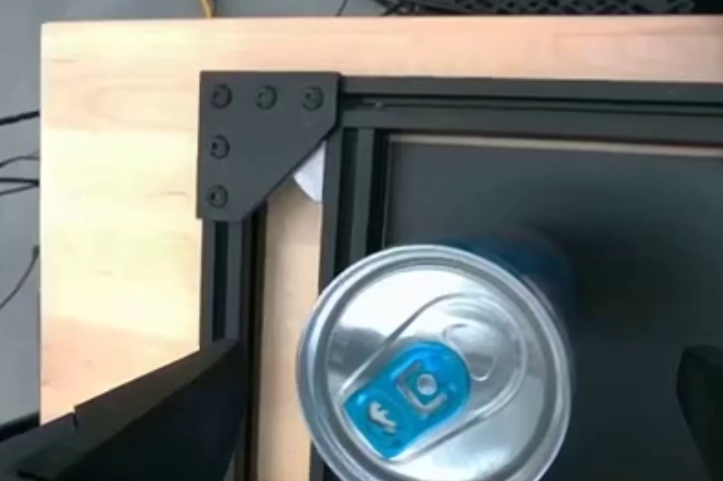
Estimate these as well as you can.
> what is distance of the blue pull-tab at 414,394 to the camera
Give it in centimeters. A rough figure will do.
11 cm
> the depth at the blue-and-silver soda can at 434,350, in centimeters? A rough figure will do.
10 cm
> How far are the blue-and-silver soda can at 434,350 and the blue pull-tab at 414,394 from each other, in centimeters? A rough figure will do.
1 cm
